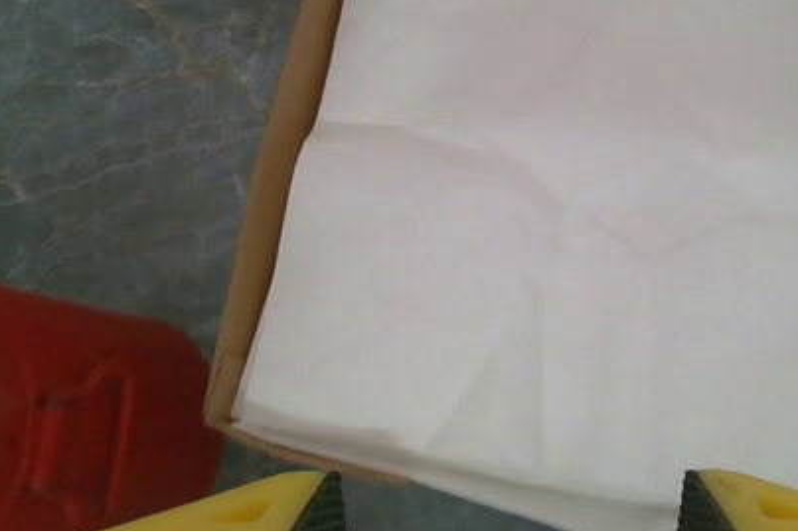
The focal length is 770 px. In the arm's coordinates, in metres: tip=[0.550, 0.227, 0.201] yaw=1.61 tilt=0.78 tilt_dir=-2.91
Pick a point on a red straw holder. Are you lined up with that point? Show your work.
Red straw holder: pixel (58, 417)
Where the gripper would land if lowered vertically: (596, 478)
Error right in the picture ≈ -0.132 m
Error up in the picture ≈ 0.015 m
Picture right, in the arm's axes = (cos(yaw), sin(yaw)) = (cos(1.61), sin(1.61)) = (-0.039, 0.999)
Picture up, in the arm's axes = (-sin(yaw), cos(yaw)) = (-0.999, -0.039)
Move = error right × picture right + error up × picture up = -0.132 × (-0.039, 0.999) + 0.015 × (-0.999, -0.039) = (-0.010, -0.132) m
New position = tip + move = (0.550, 0.227) + (-0.010, -0.132) = (0.540, 0.095) m
Distance to move = √((-0.010)² + (-0.132)²) = 0.132 m
Lined up (within 0.02 m)? 0.132 ≥ 0.02, so no
